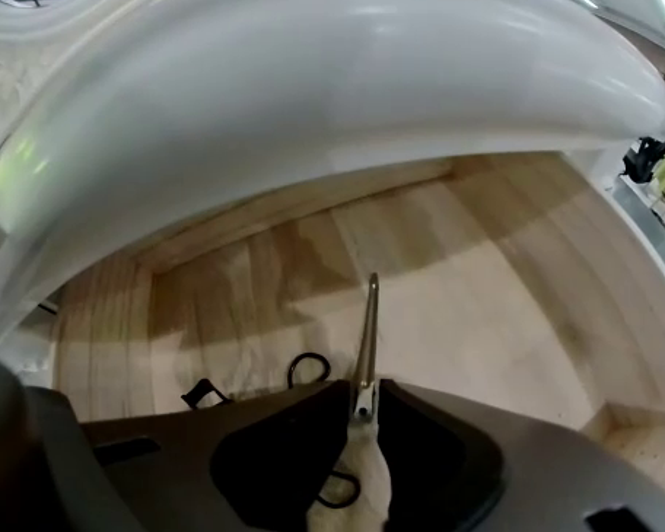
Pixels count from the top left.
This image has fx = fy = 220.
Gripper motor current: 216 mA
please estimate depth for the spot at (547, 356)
Maybe 9.4 cm.
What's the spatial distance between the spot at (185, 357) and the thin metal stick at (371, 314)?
I get 13.9 cm.
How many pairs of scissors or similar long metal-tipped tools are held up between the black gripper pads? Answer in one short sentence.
There is one metal-tipped tool between the black pads.
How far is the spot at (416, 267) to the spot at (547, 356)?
Approximately 11.0 cm.
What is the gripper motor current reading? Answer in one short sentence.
The gripper motor current is 216 mA.
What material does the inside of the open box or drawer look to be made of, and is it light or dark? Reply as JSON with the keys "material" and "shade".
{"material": "wood", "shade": "light"}
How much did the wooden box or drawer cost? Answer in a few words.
Can't tell from a photo.
